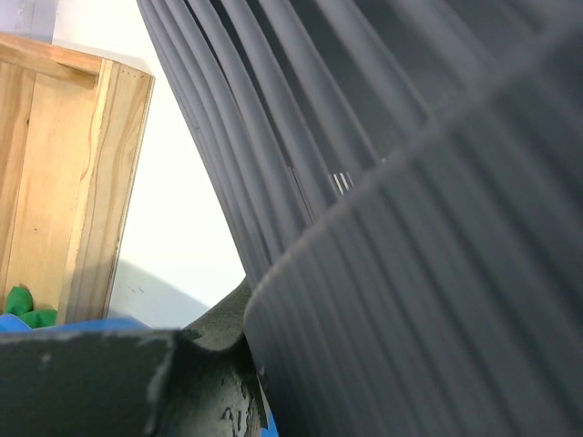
[INFO] sensor-to-spot at pixel <138, 275> distance: 409 millimeters.
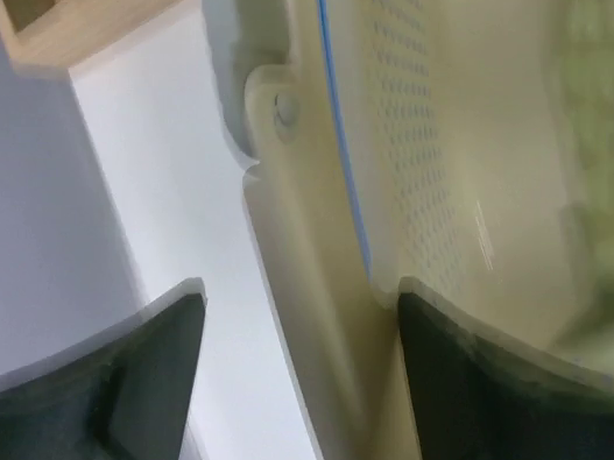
[INFO] sensor-to-spot at pixel <241, 455> distance: 390 millimeters.
